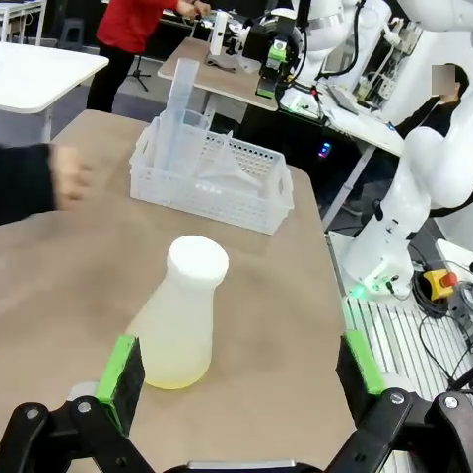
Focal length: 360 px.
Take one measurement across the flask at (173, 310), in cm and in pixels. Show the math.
Real size ≈ 6.9 cm
Endpoints: (143, 305), (213, 318)
Size in the image = √((213 - 143)² + (318 - 305)²) = 71 px
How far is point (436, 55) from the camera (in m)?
3.444
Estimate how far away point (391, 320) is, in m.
0.797
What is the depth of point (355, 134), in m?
1.744
